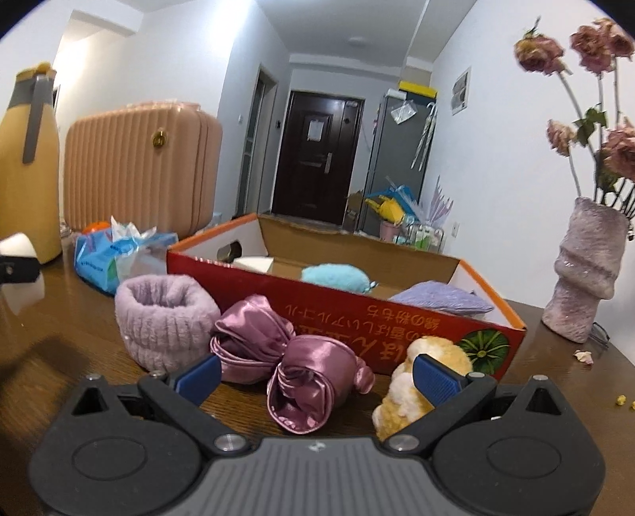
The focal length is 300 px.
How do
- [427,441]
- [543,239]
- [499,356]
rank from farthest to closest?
1. [543,239]
2. [499,356]
3. [427,441]

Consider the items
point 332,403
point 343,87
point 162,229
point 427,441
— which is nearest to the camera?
point 427,441

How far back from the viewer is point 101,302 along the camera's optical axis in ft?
0.85

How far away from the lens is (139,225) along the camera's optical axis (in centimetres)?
40.0

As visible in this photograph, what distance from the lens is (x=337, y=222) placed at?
15.546 ft

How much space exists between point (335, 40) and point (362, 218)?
8.251 feet

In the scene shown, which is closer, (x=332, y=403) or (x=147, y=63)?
(x=332, y=403)

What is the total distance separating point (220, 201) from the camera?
291.1 cm

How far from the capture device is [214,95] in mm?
2151

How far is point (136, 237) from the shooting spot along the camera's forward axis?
299 mm

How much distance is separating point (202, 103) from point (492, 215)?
8.260 ft

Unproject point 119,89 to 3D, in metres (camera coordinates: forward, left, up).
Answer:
(2.121, 2.177, 2.157)

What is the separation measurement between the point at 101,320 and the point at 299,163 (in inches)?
183.59

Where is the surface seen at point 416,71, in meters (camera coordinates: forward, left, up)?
(2.744, -1.192, 2.609)

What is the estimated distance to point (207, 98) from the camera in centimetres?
216.4

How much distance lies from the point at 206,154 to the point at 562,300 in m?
0.66

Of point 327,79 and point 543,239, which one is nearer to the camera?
point 543,239

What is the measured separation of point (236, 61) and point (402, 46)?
6.610ft

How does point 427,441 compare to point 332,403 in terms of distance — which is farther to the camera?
point 332,403

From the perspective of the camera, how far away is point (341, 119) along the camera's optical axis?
4.10 metres

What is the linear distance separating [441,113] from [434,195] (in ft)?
2.85

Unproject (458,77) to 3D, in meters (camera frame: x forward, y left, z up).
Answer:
(1.702, -1.105, 1.643)

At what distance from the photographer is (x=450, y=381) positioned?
99 millimetres
